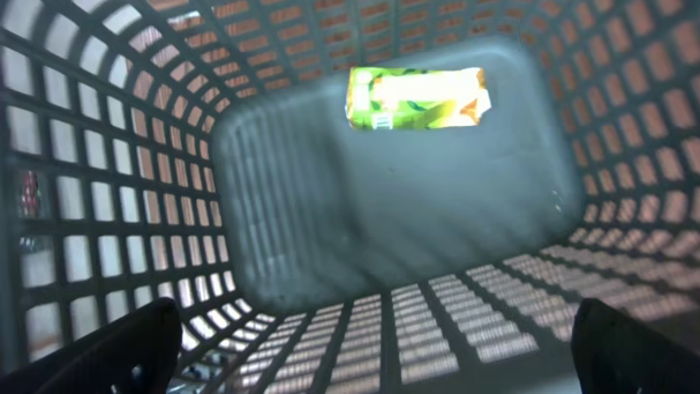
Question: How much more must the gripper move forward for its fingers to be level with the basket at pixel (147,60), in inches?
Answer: 9.1

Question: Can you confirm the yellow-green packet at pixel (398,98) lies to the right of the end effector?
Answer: Yes

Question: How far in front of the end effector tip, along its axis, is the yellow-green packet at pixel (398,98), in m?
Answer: 0.286

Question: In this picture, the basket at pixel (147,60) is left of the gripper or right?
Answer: left

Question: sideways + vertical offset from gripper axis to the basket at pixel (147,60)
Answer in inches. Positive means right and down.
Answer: [-6.8, -1.3]

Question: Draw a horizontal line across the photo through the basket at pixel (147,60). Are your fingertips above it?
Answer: No

